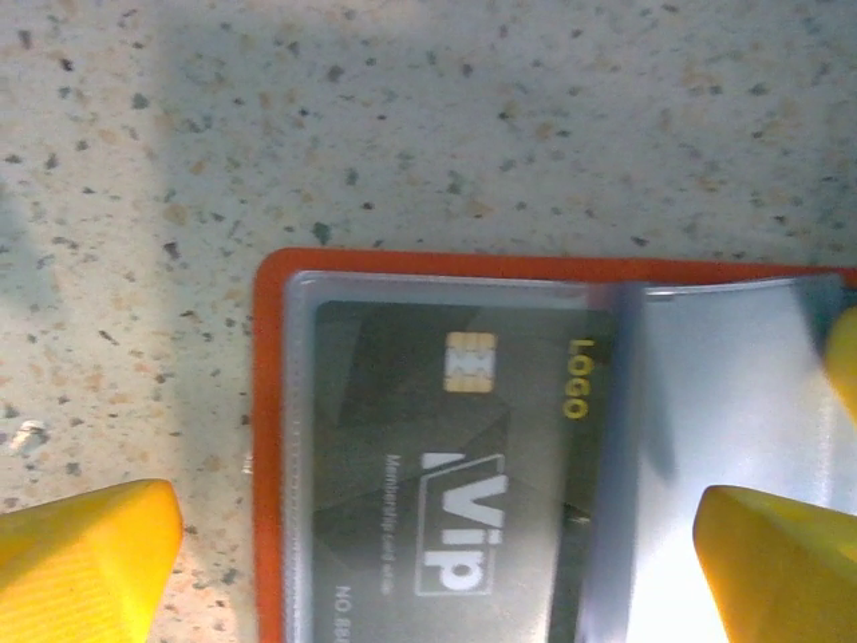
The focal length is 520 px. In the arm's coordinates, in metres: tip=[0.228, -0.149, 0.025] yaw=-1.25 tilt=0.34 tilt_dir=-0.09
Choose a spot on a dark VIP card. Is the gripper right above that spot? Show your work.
Dark VIP card: at (455, 536)
Going straight down, the gripper lands at: (426, 477)
Error right in the image ~ 0.007 m
Error up in the image ~ -0.014 m
Image right, in the arm's axes = (cos(yaw), sin(yaw)) = (cos(-1.25), sin(-1.25)) = (0.315, -0.949)
Image up, in the arm's axes = (-sin(yaw), cos(yaw)) = (0.949, 0.315)
Move = error right * image right + error up * image up = 0.007 * (0.315, -0.949) + (-0.014) * (0.949, 0.315) = (-0.011, -0.011) m
New position = tip + move = (0.228, -0.149) + (-0.011, -0.011) = (0.217, -0.160) m
Length of the move = sqrt((-0.011)**2 + (-0.011)**2) = 0.016 m
Lined up (within 0.02 m)? 0.016 < 0.02, so yes
